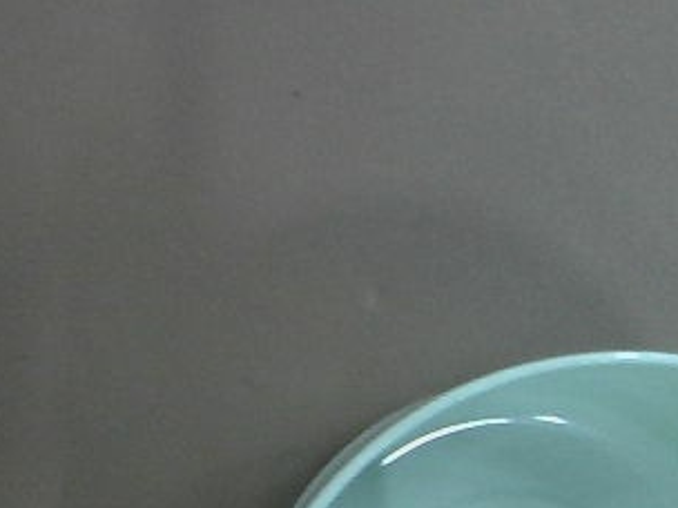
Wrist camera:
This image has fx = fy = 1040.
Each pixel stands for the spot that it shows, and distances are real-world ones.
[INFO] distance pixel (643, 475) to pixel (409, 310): 50 mm
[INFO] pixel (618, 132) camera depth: 204 mm
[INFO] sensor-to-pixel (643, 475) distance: 194 mm
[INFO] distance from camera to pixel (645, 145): 205 mm
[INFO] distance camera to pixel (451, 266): 198 mm
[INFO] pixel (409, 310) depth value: 196 mm
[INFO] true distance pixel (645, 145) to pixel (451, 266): 45 mm
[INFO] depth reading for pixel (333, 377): 194 mm
